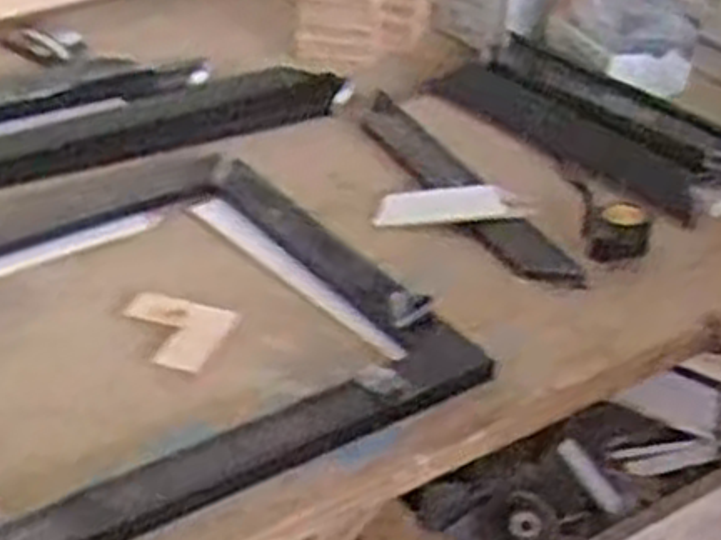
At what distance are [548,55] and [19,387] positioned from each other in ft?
2.264

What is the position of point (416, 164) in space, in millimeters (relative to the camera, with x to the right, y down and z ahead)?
(58, -108, 1307)

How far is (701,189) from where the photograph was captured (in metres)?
1.214

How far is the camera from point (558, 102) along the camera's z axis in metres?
1.315

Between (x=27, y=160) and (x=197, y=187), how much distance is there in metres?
0.177

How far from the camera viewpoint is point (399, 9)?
1.477 metres

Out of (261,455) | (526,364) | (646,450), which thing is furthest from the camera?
(646,450)

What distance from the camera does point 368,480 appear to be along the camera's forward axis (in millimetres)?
930

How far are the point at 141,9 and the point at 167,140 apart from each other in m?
0.430

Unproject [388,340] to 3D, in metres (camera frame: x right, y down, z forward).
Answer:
(0.023, 0.058, 1.027)

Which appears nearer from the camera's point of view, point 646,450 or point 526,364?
point 526,364

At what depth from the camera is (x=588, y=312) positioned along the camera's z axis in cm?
108.6

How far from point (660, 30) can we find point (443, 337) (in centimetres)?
59.5

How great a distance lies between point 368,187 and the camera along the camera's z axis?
49.11 inches

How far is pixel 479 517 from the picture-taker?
3.577ft

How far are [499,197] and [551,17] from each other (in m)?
0.292

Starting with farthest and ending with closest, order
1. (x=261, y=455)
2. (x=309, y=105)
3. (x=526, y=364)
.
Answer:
1. (x=309, y=105)
2. (x=526, y=364)
3. (x=261, y=455)

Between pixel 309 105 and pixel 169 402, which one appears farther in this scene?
pixel 309 105

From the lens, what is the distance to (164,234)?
3.834 feet

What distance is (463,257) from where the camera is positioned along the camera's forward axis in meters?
1.148

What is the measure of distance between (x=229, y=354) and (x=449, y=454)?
201 millimetres

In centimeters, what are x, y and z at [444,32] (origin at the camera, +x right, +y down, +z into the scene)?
(9.8, -27.2, 148.1)

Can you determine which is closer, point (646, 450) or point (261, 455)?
point (261, 455)
